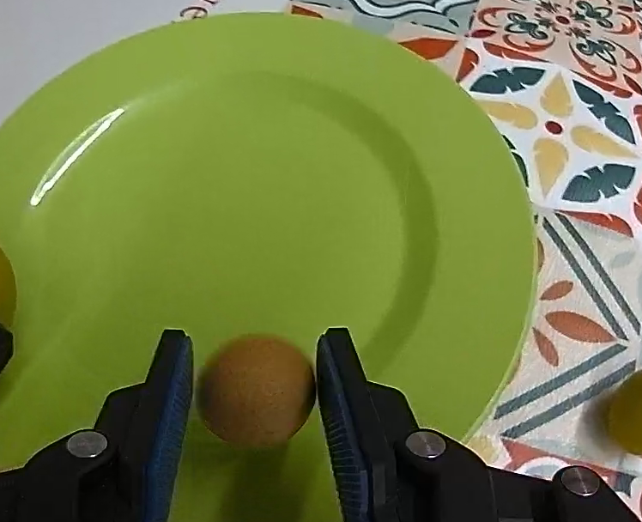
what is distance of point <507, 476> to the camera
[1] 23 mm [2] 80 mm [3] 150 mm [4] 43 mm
2

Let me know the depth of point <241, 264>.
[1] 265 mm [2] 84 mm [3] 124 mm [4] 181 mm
4

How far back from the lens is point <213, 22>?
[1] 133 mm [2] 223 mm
2

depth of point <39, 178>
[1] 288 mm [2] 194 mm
2

